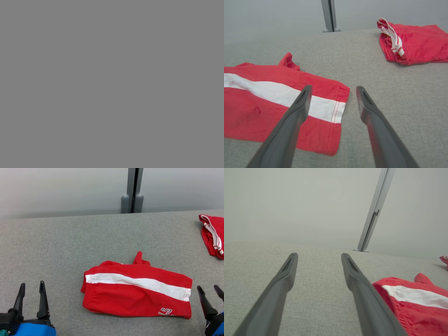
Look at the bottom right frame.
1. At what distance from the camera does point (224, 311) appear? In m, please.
Point (224, 311) sits about 0.170 metres away.
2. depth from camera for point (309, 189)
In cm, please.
The camera is 59.2 centimetres from point (309, 189).
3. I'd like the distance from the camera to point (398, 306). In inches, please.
Maybe 6.8 inches.
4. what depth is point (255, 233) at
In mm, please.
I'd say 690 millimetres.
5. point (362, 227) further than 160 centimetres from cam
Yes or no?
no
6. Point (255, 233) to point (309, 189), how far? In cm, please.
Looks like 44.6 centimetres.
